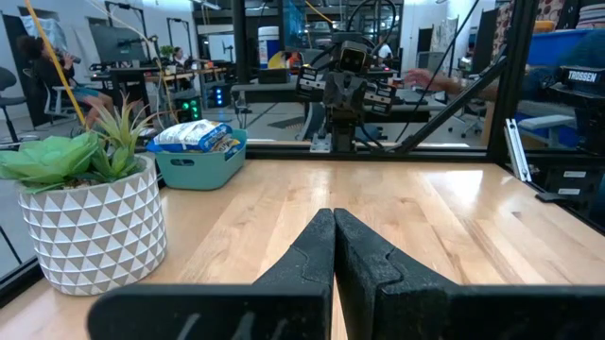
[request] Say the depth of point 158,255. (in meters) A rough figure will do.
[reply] Estimated at 0.37 m.
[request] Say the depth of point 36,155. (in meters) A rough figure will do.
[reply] Estimated at 0.29 m.
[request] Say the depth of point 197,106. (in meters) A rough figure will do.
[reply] Estimated at 4.81 m.
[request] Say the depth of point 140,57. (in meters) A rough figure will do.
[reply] Estimated at 4.06 m.
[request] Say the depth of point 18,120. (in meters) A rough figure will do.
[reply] Estimated at 4.37 m.
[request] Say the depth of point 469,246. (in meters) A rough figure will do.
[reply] Estimated at 0.41 m.
